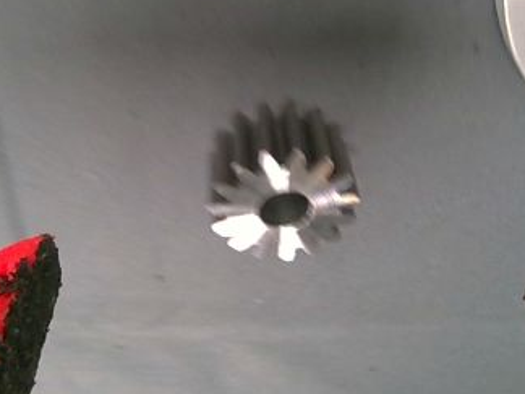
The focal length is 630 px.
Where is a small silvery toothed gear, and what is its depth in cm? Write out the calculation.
Location: (285, 193)
Endpoints: (259, 108), (296, 254)
Size in pixels = sqrt((296 - 259)**2 + (254 - 108)**2) = 151 px
Actual size ~ 4.4 cm
Depth = focal length * actual size / size in pixels = 630 * 4.4 / 151 = 18.4 cm
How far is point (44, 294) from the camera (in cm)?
8.7
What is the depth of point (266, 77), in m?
0.18
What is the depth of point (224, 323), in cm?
24.3
